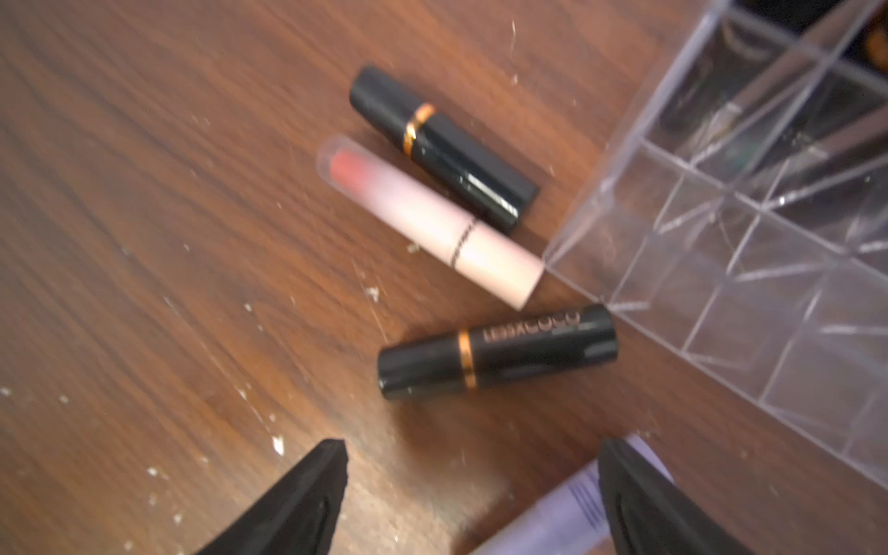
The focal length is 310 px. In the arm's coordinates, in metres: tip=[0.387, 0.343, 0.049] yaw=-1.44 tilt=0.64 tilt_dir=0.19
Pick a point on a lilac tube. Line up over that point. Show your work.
Lilac tube: pixel (548, 519)
Going straight down, the gripper lands at: (463, 433)
Error right in the image ≈ 0.029 m
Error up in the image ≈ -0.022 m
Image right, in the arm's axes = (cos(yaw), sin(yaw)) = (cos(-1.44), sin(-1.44)) = (0.130, -0.991)
Image up, in the arm's axes = (-sin(yaw), cos(yaw)) = (0.991, 0.130)
Move = error right * image right + error up * image up = 0.029 * (0.130, -0.991) + (-0.022) * (0.991, 0.130) = (-0.018, -0.032) m
Goal = tip + move = (0.387, 0.343) + (-0.018, -0.032) = (0.369, 0.311) m
Distance to move = sqrt((-0.018)^2 + (-0.032)^2) = 0.037 m
Already lined up (within 0.02 m)? 0.037 >= 0.02, so no
